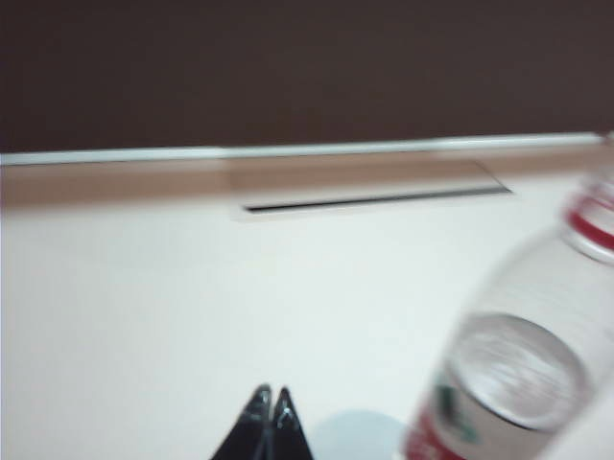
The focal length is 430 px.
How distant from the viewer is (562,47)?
61.6 cm

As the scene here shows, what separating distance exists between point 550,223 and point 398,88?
0.26 m

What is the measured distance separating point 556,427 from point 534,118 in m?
0.63

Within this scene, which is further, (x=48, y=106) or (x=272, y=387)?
(x=48, y=106)

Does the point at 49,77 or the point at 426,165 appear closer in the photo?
the point at 49,77

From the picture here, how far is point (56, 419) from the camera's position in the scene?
28.7 centimetres

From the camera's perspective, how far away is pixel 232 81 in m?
0.52

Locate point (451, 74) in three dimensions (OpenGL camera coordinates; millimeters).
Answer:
(186, 214, -596)

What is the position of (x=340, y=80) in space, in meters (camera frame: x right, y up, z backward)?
(0.032, 0.192, -0.556)

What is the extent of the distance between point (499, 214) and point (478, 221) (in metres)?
0.04

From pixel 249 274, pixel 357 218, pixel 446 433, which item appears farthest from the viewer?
pixel 357 218

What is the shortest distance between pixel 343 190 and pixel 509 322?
410mm

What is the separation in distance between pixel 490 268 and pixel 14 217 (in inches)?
19.82

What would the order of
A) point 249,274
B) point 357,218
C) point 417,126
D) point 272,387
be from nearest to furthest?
1. point 272,387
2. point 249,274
3. point 357,218
4. point 417,126

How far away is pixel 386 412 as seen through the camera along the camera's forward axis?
1.039ft

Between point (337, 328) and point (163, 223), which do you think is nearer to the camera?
point (337, 328)

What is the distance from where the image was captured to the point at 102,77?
1.565 ft

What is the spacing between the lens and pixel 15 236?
430mm

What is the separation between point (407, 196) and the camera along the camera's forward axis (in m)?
0.58

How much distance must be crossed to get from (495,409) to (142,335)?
0.27 metres

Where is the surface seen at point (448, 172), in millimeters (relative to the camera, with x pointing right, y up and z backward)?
(197, 86, -644)

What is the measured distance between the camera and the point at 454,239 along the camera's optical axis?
0.51 metres

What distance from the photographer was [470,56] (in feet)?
1.92
